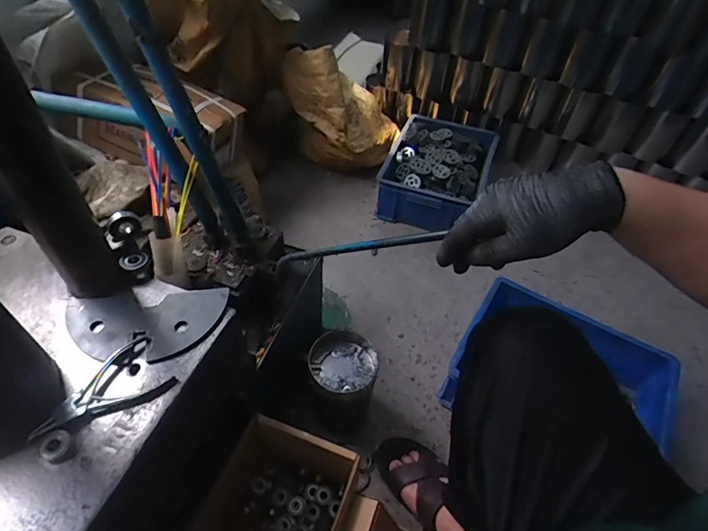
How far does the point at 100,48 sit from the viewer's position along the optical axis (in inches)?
19.96

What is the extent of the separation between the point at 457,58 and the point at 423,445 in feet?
4.08

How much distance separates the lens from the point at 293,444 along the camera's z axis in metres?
0.72

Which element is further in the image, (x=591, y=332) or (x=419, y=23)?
(x=419, y=23)

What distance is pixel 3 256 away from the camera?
0.60 meters

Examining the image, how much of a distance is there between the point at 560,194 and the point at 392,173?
1011mm

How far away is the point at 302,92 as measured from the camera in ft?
4.24

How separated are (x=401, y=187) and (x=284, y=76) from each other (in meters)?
0.48

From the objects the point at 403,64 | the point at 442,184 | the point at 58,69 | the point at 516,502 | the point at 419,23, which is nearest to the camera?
the point at 516,502

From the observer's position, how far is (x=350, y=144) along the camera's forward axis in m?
1.37

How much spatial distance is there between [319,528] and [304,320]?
0.38m

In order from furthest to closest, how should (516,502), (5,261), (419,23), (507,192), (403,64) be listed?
(403,64), (419,23), (5,261), (516,502), (507,192)

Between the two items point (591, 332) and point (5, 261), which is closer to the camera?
point (5, 261)

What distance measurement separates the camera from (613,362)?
1.02 metres

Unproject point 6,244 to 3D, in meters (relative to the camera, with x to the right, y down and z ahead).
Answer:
(-0.490, -0.030, 0.617)

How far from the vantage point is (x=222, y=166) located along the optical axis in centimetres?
111.2

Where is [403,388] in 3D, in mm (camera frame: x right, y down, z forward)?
(113, 282, 1005)

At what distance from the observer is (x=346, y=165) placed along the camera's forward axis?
4.669 feet

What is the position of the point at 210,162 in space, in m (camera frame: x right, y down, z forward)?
(-0.198, -0.141, 0.601)

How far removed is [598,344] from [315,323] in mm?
657

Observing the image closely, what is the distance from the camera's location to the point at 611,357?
1.02 m

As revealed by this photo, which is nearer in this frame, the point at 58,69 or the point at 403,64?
the point at 58,69

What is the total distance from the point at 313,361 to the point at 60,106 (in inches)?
22.47
